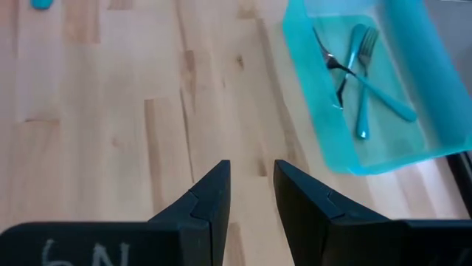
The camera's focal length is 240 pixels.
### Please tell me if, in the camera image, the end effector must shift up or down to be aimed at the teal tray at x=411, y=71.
up

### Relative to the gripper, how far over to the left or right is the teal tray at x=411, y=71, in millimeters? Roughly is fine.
256 mm to the right

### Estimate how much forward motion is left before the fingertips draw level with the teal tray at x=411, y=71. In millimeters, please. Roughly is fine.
271 mm

